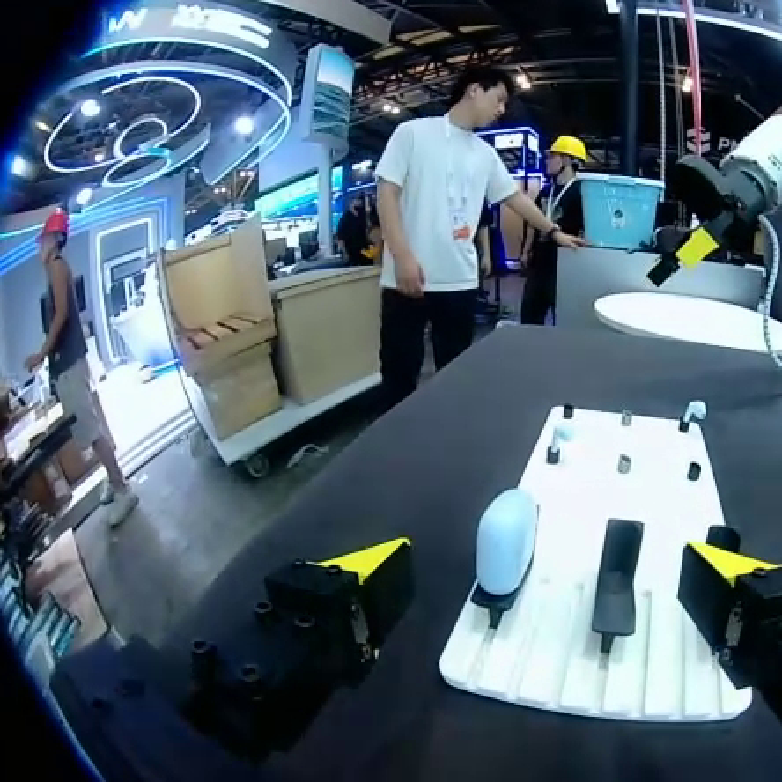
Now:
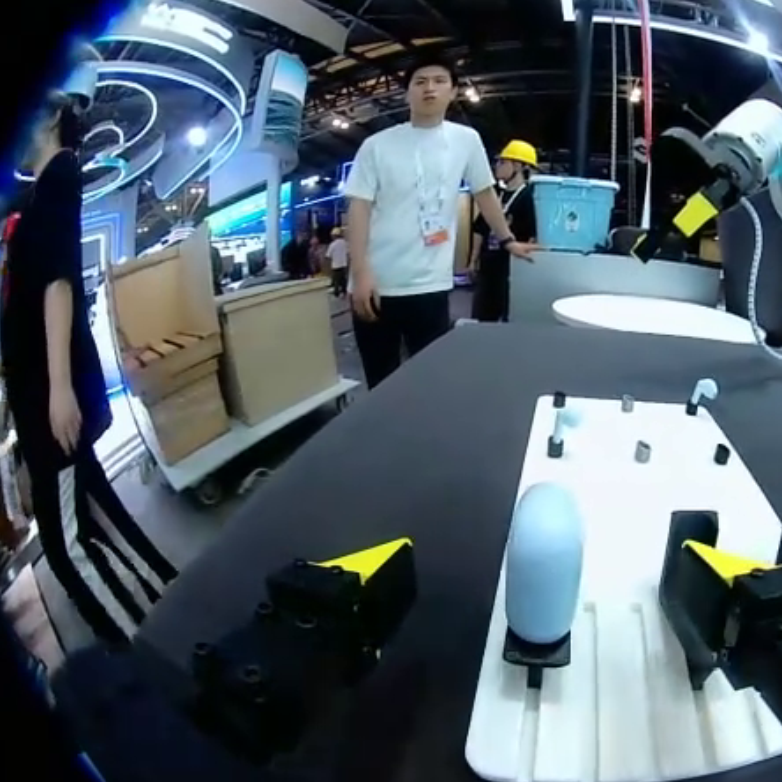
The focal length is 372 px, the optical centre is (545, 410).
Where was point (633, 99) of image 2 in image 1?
[683, 89]
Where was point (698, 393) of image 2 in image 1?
[689, 413]
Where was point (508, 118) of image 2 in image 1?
[559, 105]
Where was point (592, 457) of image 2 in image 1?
[582, 465]
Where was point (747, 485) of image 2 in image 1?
[711, 500]
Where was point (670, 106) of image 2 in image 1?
[722, 97]
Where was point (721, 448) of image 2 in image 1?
[694, 465]
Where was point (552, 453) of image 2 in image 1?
[550, 460]
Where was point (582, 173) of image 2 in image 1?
[631, 165]
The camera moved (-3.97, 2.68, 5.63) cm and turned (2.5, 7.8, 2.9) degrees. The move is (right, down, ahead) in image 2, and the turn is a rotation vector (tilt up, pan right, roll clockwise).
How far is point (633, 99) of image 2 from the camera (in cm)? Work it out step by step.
In image 1: (683, 89)
Lens distortion: too large to triangulate
Depth ≈ 347.9 cm
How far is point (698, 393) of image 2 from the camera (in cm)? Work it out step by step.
In image 1: (689, 413)
Lens distortion: too large to triangulate
Depth ≈ 30.7 cm
